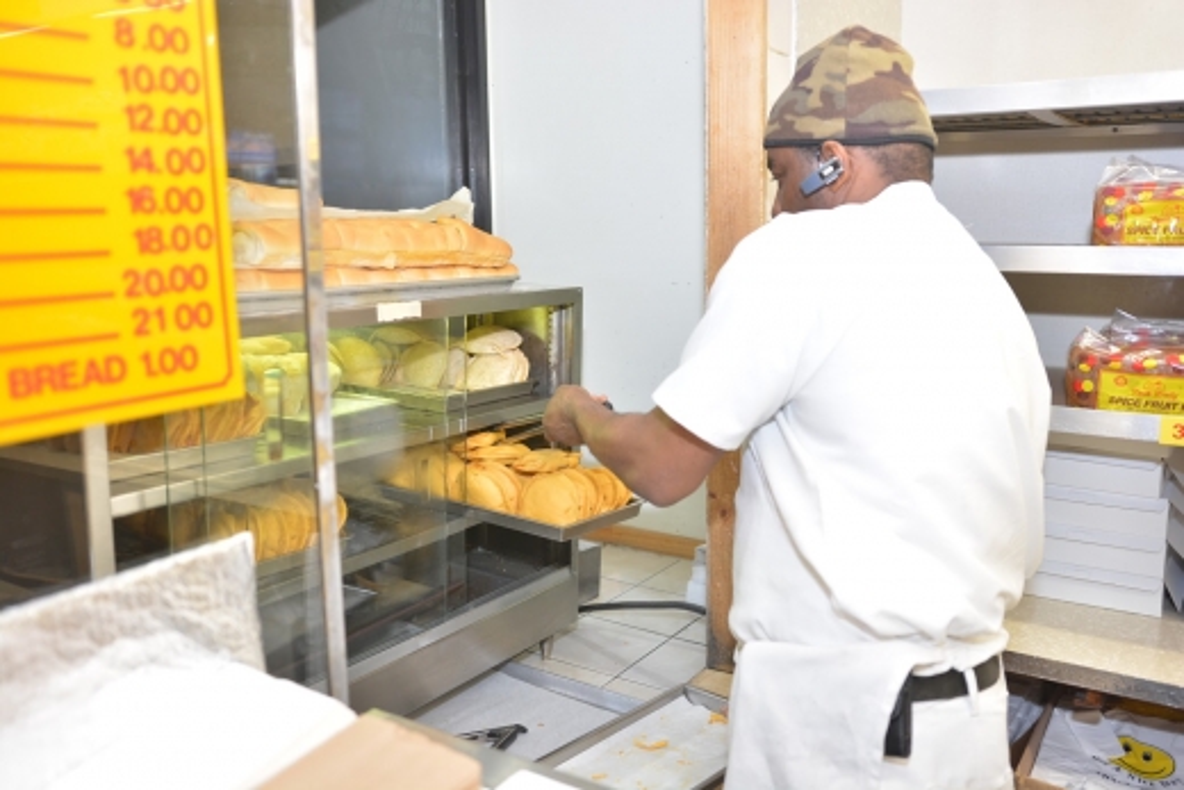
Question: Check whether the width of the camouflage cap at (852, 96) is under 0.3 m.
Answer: yes

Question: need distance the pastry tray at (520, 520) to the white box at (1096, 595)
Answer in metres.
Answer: roughly 0.97 m

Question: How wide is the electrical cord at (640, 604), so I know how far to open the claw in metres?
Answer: roughly 0.01 m

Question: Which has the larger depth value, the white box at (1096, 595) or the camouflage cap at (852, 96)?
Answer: the white box

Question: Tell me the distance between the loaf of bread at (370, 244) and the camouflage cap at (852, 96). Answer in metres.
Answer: roughly 0.90 m

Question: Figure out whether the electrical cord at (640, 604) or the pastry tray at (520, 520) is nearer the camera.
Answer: the pastry tray

